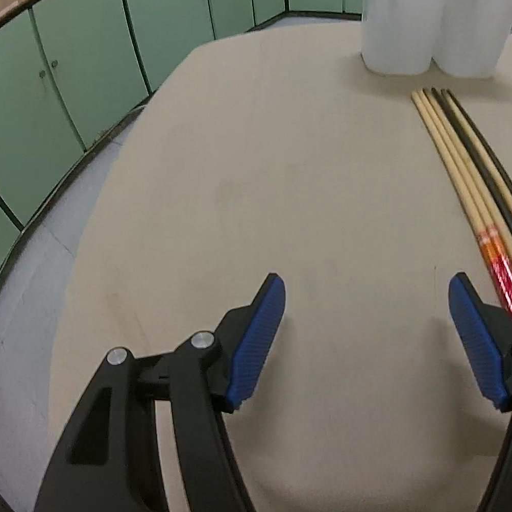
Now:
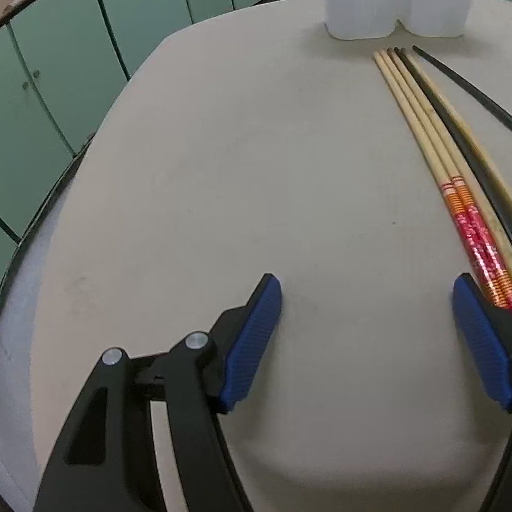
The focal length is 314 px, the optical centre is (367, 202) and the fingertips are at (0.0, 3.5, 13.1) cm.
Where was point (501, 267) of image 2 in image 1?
out of view
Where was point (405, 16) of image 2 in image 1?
[439, 54]
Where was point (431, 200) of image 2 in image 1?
[464, 244]
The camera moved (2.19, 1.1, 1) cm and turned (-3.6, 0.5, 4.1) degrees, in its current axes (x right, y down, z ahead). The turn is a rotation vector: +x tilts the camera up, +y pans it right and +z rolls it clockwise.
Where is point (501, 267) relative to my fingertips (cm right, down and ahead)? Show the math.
Match in image 1: out of view, so can't triangulate
Depth ≈ 12.2 cm
Right of the camera ≈ 5.6 cm
Down from the camera ≈ 2.7 cm
From the fingertips = (right, down, depth) - fingertips = (5.6, 2.7, 12.2) - (0.0, 3.5, 13.1) = (5.6, -0.8, -0.9) cm
Between the fingers? no
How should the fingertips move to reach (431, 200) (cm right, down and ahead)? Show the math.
Match in image 1: (464, 244)
Lens distortion: too large to triangulate
Depth ≈ 14.9 cm
Right of the camera = (x - centre x) * depth / focal length = (431 - 367) * 14.9 / 314 = 3.0 cm
Down from the camera = (y - centre y) * depth / focal length = (200 - 202) * 14.9 / 314 = -0.1 cm
From the fingertips = (right, down, depth) - fingertips = (3.0, -0.1, 14.9) - (0.0, 3.5, 13.1) = (3.0, -3.6, 1.8) cm
Between the fingers? no
